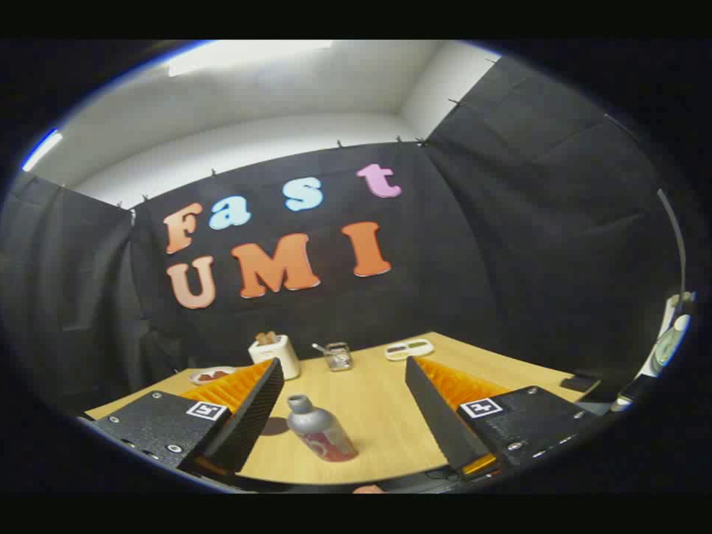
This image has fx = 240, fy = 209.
Which of the two, the white holder seen at (274, 351) or the grey bottle seen at (320, 435), is further from the camera?

the white holder

Please report the distance between the lens and the wooden table seen at (374, 415).

40.6 cm

how far away is the spot at pixel (172, 156) from the camera in this shot

106.0 cm

What's the spatial distance between the grey bottle seen at (320, 435) and the wooden table seen at (374, 415)?

22.0 cm

How far back from the lens is the spot at pixel (188, 291)?

92.1 cm

Where along the depth axis is the oval white tray seen at (408, 348), counting from the camera?

78.4 cm

Compute the depth of the spot at pixel (248, 321) in camera coordinates.

93.5 cm

